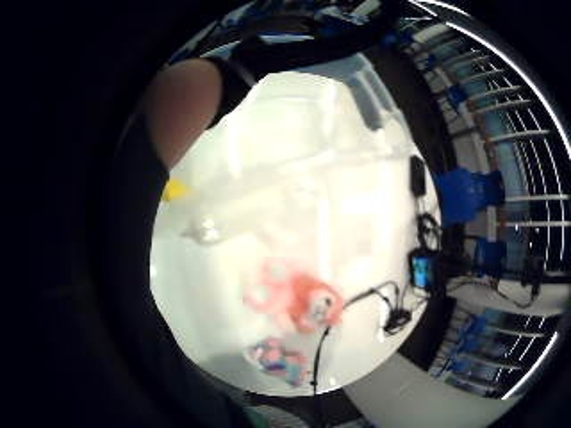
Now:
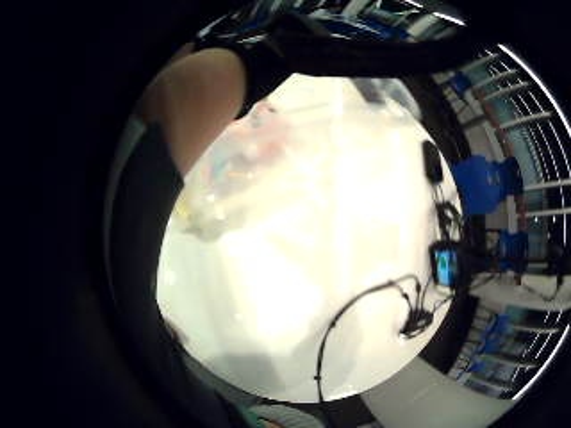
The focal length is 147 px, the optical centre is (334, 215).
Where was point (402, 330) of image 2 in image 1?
[381, 328]
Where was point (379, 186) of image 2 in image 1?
[365, 199]
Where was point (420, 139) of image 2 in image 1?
[408, 154]
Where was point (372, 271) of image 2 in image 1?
[355, 276]
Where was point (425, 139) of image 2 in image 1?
[413, 154]
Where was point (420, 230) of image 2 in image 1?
[399, 239]
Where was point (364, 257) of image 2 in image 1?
[349, 263]
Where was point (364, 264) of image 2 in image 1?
[349, 270]
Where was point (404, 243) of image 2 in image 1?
[384, 251]
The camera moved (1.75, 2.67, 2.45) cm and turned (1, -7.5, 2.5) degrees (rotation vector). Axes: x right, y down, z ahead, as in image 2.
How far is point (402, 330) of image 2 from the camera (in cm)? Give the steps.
Same point in image 1: (381, 328)
Lens distortion: too large to triangulate
Depth ≈ 28.0 cm
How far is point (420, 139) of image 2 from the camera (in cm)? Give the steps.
Same point in image 1: (408, 154)
Lens distortion: too large to triangulate
Depth ≈ 35.1 cm
